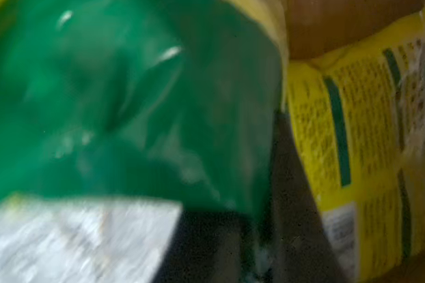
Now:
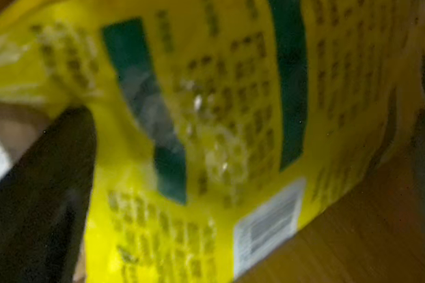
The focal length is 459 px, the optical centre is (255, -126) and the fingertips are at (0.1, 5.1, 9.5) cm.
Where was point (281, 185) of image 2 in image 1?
[343, 200]
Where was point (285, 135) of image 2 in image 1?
[340, 160]
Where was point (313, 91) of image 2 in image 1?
[350, 139]
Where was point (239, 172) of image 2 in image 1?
[320, 169]
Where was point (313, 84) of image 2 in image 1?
[350, 135]
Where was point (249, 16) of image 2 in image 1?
[319, 90]
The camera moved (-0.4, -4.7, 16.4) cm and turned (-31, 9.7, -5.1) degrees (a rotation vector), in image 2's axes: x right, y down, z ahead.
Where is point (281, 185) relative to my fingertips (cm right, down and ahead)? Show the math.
Match in image 1: (343, 200)
Lens distortion: small
Without the rotation = (343, 200) rotated by (31, -9.7, 5.1) degrees = (240, -91)
Parallax in y = -91 − 185 = -276 px
Pixels from centre = -91 − (-126) = 35 px
Depth = (focal length × move down − pixels from centre × move ahead) / parallax = (459 × (-4.7) − 35 × 16.4) / (-276) = (-2157.3 − 574) / (-276) = -2731.3 / (-276) = 9.9 cm
Right of the camera ≈ 0.6 cm
Down from the camera ≈ 6.3 cm
From the fingertips = (right, down, depth) − fingertips = (0.6, 6.3, 9.9) − (0.1, 5.1, 9.5) = (0.5, 1.2, 0.4) cm
If I closed now, would that point be between the fingertips? maybe
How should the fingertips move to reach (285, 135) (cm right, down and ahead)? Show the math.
Match in image 1: (340, 160)
Lens distortion: small
Without the rotation = (340, 160) rotated by (31, -9.7, 5.1) degrees = (241, -118)
Parallax in y = -118 − 135 = -253 px
Pixels from centre = -118 − (-126) = 8 px
Depth = (focal length × move down − pixels from centre × move ahead) / parallax = (459 × (-4.7) − 8 × 16.4) / (-253) = (-2157.3 − 131.2) / (-253) = -2288.5 / (-253) = 9.0 cm
Right of the camera ≈ 0.6 cm
Down from the camera ≈ 4.8 cm
From the fingertips = (right, down, depth) − fingertips = (0.6, 4.8, 9.0) − (0.1, 5.1, 9.5) = (0.5, -0.3, -0.5) cm
If I closed now, would that point be between the fingertips? yes
